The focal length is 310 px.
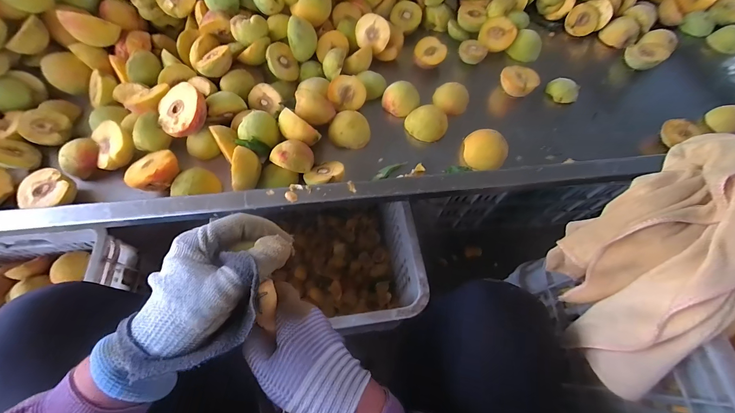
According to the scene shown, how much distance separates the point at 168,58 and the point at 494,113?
54.8 centimetres

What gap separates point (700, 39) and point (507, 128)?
0.500 metres

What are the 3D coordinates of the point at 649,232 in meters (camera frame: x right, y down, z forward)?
(0.244, 0.022, 0.268)

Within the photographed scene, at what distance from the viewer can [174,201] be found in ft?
1.250

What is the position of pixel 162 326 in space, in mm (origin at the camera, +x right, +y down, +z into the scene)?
(-140, 82, 211)

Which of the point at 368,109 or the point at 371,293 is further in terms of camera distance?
the point at 371,293

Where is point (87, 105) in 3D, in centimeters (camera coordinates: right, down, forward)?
(-46.4, -16.7, 51.3)

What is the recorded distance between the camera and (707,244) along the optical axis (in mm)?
244

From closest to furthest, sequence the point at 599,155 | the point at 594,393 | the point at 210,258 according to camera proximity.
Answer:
1. the point at 210,258
2. the point at 594,393
3. the point at 599,155

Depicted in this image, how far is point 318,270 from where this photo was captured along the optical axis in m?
0.739

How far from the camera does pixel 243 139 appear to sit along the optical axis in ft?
1.402

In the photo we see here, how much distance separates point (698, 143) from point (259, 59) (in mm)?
571

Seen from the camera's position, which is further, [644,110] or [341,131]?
[644,110]

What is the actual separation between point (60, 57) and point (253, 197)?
420mm

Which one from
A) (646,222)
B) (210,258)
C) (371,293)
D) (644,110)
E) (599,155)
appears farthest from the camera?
(371,293)

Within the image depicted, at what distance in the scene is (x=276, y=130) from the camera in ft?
1.514

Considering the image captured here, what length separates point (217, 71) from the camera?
0.475 m

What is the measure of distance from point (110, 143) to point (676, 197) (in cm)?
66.3

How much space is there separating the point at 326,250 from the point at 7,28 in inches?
25.60

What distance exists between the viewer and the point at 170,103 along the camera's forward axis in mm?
443

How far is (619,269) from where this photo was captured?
28.9cm

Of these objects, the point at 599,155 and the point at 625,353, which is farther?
the point at 599,155

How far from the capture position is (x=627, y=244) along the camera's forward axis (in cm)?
28.2
